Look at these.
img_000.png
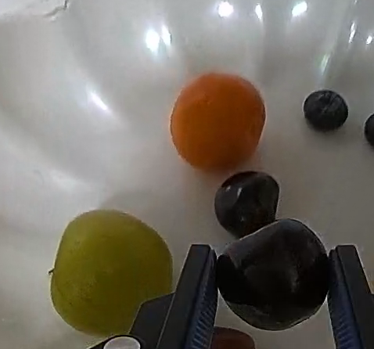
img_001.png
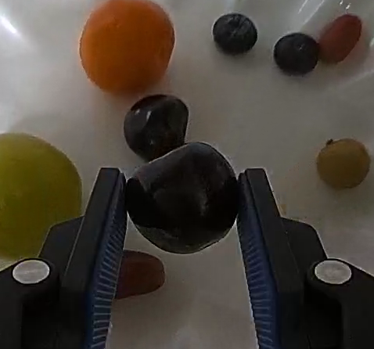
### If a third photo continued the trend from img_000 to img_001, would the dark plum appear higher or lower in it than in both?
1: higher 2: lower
1

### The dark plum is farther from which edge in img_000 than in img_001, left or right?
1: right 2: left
2

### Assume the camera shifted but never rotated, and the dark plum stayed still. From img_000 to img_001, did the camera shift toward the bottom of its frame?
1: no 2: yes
2

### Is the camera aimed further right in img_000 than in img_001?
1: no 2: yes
1

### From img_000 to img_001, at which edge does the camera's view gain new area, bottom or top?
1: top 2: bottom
2

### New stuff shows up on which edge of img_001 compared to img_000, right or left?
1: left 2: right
2

